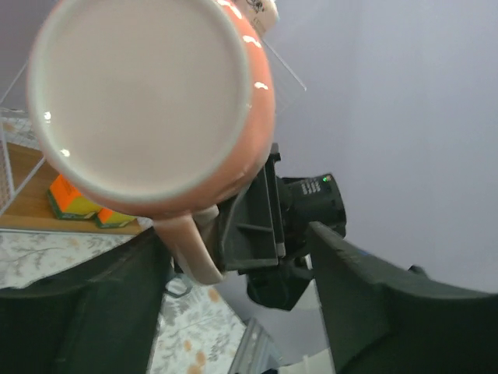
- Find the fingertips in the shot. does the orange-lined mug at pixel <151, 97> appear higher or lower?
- Higher
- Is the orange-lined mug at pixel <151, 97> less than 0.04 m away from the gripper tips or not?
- Nope
